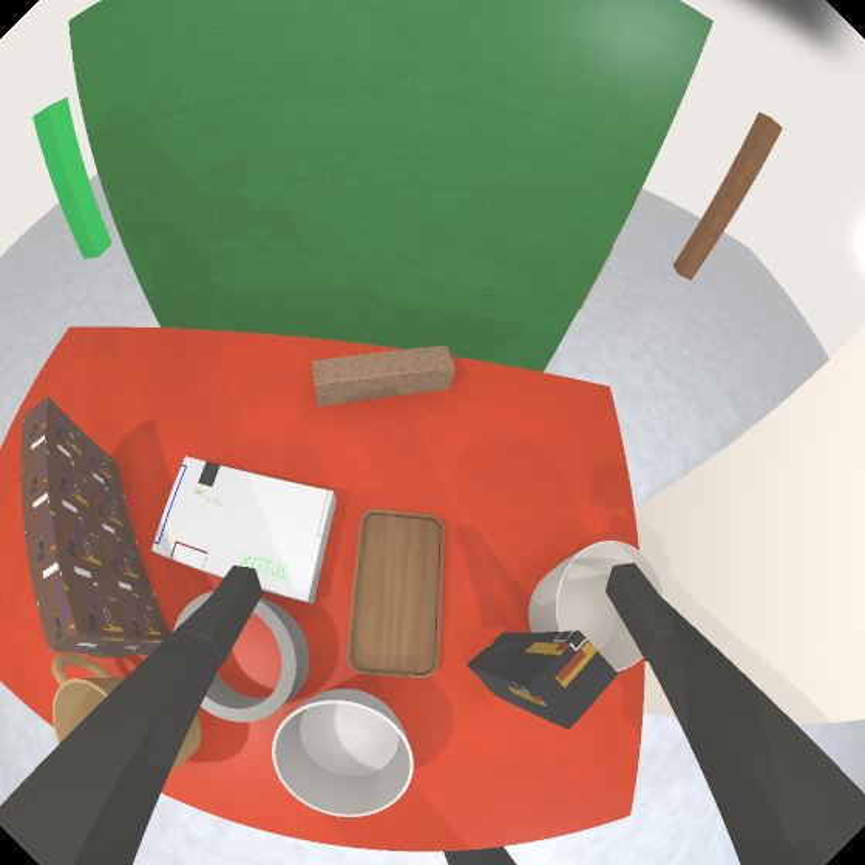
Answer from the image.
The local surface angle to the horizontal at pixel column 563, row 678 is 0°.
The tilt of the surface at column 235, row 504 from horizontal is 0°.
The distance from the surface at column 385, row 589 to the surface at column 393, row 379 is 19 centimetres.
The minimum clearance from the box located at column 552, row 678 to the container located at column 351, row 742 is 7 centimetres.
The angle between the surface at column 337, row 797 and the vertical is 2°.
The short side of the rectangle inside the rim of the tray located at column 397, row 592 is 6 centimetres.
